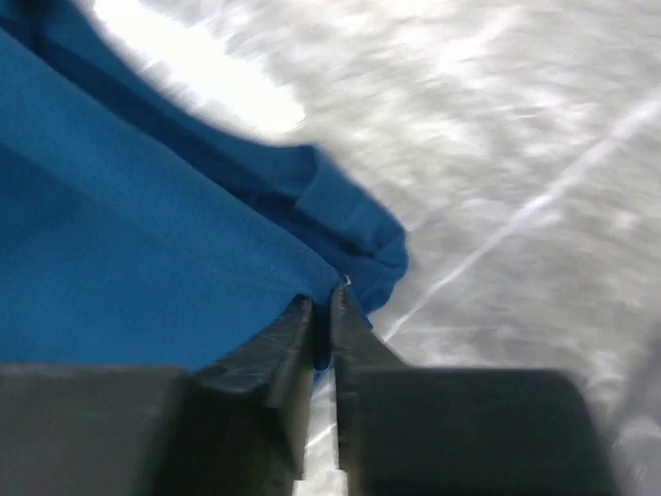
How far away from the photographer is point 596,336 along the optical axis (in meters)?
0.209

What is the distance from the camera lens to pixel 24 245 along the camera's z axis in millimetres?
191

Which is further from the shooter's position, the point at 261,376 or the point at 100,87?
the point at 100,87

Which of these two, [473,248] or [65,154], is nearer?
[65,154]

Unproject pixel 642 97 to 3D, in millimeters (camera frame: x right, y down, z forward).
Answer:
(139, -68, 183)

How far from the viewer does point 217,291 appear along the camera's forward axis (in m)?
0.189

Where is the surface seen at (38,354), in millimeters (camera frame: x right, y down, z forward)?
(-148, 54, 199)

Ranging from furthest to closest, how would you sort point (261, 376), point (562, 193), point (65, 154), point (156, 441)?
point (562, 193), point (65, 154), point (261, 376), point (156, 441)

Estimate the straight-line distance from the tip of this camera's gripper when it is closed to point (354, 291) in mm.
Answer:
41

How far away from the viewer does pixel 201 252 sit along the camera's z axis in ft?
0.588

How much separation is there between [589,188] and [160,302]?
0.212 meters

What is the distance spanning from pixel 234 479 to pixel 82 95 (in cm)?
17.7

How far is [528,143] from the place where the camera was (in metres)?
0.189

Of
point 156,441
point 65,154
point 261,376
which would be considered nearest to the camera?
point 156,441

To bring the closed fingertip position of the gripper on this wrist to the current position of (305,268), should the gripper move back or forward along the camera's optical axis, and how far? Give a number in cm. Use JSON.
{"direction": "forward", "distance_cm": 2.0}

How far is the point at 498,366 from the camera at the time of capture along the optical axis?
21.5 cm

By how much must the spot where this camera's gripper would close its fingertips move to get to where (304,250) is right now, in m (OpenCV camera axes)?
(-0.009, -0.016, 0.023)

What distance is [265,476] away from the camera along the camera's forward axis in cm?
7.8

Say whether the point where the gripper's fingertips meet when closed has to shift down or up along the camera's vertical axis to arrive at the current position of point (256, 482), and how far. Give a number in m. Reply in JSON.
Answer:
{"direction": "down", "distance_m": 0.025}

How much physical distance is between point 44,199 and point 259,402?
17.7cm

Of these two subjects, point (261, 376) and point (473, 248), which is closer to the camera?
point (261, 376)

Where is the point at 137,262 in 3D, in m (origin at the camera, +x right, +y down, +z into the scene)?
(-0.094, 0.008, 0.190)

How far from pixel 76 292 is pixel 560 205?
23.7 cm

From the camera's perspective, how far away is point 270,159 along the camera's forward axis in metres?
0.190

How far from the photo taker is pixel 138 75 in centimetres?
18.9

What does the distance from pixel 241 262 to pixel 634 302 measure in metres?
0.196

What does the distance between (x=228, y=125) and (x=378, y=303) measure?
11.4cm
